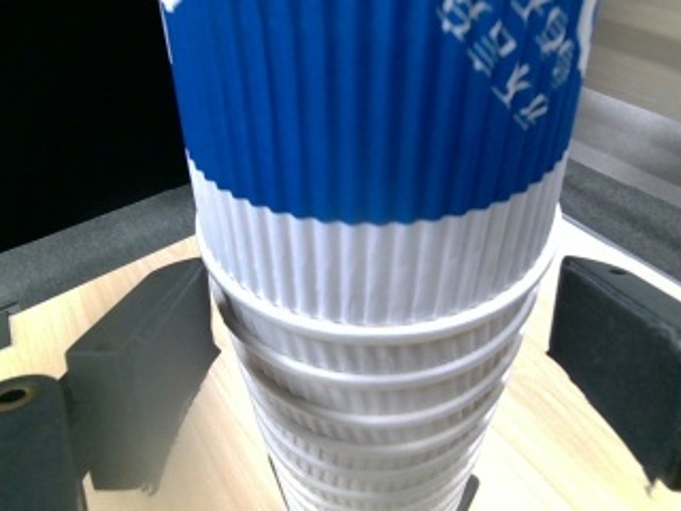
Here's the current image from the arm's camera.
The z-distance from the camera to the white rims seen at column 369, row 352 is 67 mm.
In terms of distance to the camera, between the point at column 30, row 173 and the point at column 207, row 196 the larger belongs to the point at column 30, row 173.
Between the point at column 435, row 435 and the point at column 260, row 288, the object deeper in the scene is the point at column 435, row 435.
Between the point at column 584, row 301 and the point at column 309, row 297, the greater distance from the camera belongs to the point at column 584, row 301.
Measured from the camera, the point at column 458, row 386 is 77 mm away.
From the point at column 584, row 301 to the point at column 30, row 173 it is 1462 mm.
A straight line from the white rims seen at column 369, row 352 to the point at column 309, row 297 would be 12 mm long.
